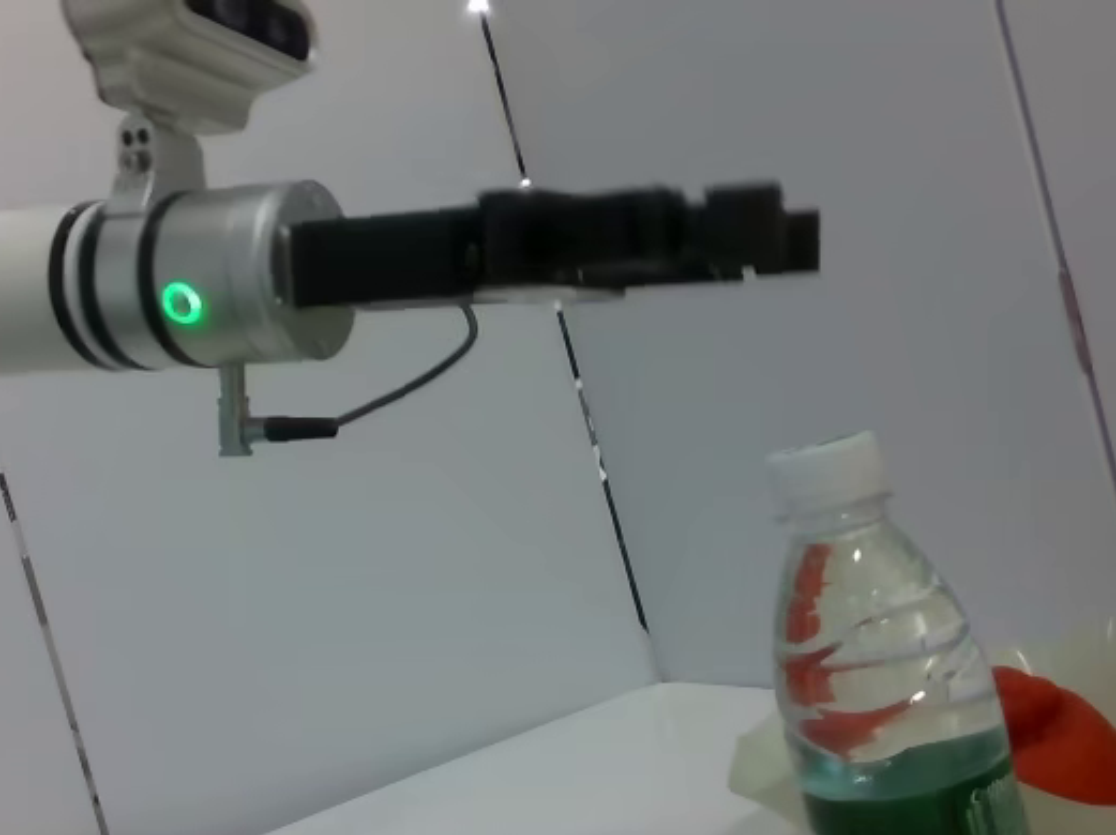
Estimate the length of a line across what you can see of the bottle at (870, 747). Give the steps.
Real span ≈ 5.8 cm
Edge pixels: (794, 766), (1004, 716)
Span in pixels = √((1004 - 794)² + (766 - 716)²) = 216 px
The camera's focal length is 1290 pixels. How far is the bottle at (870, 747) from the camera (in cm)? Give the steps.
Depth = focal length × real span / span in pixels = 1290 × 5.8 / 216 = 34.6 cm
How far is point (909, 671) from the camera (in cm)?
35.1
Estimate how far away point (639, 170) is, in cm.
82.1
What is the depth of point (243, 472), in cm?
84.2
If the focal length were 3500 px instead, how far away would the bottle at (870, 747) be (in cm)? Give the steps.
Depth = focal length × real span / span in pixels = 3500 × 5.8 / 216 = 94.0 cm
